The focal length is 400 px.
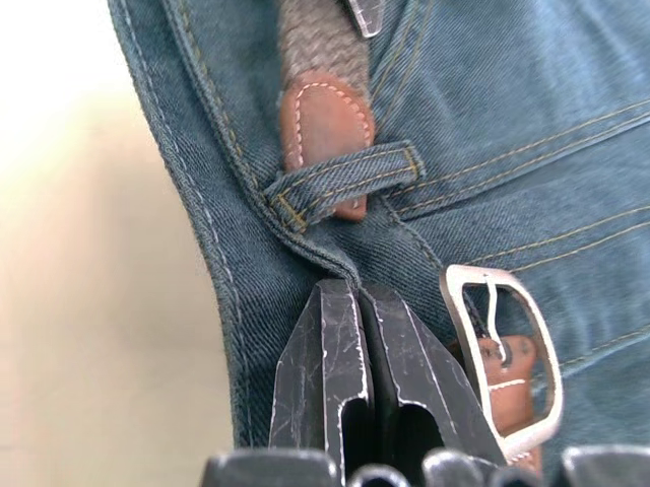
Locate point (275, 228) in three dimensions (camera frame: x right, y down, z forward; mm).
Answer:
(-12, -3, 98)

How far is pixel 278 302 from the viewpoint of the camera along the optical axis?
0.307ft

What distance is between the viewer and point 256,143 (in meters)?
0.102

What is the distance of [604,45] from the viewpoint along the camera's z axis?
16.2cm

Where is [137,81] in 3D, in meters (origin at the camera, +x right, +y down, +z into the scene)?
(-0.049, -0.042, 0.104)

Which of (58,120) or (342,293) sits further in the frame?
(58,120)

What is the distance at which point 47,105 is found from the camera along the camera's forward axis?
0.342 ft

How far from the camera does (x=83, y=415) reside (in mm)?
92

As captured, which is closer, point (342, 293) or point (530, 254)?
point (342, 293)

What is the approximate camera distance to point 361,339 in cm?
6.7

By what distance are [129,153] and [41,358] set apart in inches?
2.11

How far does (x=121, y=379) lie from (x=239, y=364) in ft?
0.097

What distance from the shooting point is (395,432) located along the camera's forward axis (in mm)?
61

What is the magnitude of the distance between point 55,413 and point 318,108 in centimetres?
9.5

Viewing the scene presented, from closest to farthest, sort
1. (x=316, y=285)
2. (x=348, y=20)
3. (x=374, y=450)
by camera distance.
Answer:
1. (x=374, y=450)
2. (x=316, y=285)
3. (x=348, y=20)

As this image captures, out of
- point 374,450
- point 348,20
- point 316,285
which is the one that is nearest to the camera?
point 374,450

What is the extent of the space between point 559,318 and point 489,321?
3.0 cm

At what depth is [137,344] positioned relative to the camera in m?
0.097

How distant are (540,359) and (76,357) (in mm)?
115

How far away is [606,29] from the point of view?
0.541 ft

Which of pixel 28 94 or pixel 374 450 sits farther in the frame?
pixel 28 94

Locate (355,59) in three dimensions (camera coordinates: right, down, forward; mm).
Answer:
(9, -50, 107)

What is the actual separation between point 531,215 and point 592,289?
30 millimetres
